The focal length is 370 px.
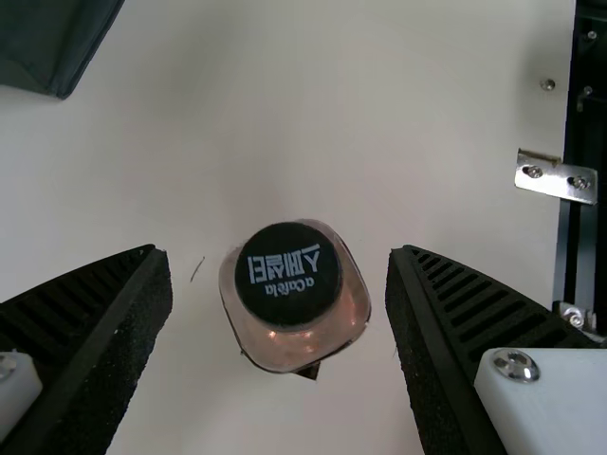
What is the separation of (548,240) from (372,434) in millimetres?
213

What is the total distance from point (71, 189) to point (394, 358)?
11.99 inches

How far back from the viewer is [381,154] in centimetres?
33.1

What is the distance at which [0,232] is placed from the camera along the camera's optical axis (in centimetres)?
30.8

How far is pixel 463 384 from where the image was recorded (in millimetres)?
70

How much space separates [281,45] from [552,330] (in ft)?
1.18

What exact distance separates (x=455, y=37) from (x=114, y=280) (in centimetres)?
39.7

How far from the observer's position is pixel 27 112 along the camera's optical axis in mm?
345

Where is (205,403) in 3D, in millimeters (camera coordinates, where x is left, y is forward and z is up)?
(72, 269, -133)

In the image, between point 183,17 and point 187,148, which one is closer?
point 187,148

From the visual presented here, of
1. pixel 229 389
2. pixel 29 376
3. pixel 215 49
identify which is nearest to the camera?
pixel 29 376

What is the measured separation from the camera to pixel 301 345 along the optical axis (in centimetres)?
15.3

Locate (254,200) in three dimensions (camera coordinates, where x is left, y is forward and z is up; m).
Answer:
(0.042, 0.317, 0.018)

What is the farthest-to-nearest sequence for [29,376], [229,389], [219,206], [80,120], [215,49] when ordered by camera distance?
[215,49]
[80,120]
[219,206]
[229,389]
[29,376]

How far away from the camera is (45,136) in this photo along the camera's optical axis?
337mm

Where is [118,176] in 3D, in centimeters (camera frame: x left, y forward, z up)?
(16.3, 32.4, 4.0)

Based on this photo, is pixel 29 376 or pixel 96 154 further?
pixel 96 154

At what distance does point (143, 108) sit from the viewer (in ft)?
1.13

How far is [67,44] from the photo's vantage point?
0.34 m

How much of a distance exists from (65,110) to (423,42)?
35.4 cm

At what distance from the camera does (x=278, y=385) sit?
273 mm

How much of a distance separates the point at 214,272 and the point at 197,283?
16 millimetres

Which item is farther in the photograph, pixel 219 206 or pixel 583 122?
pixel 583 122
